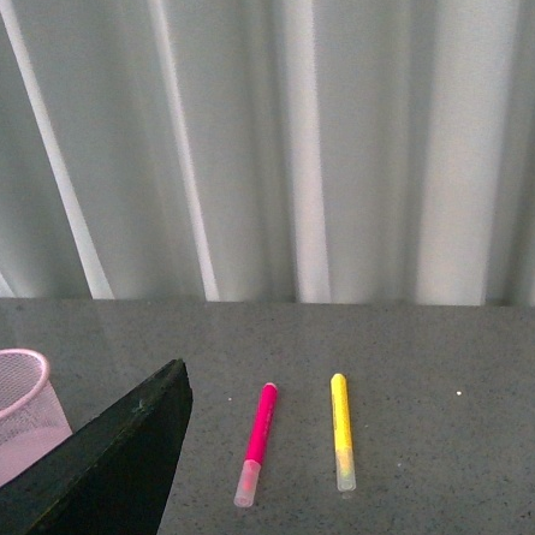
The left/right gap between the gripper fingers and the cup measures twenty-four centimetres to the left.
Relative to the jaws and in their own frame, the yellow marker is one centimetre to the left, twenty-eight centimetres down and twenty-three centimetres forward.
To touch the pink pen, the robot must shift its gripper eight centimetres to the left, twenty-eight centimetres down and twenty-two centimetres forward.
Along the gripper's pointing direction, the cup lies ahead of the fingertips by sixteen centimetres.
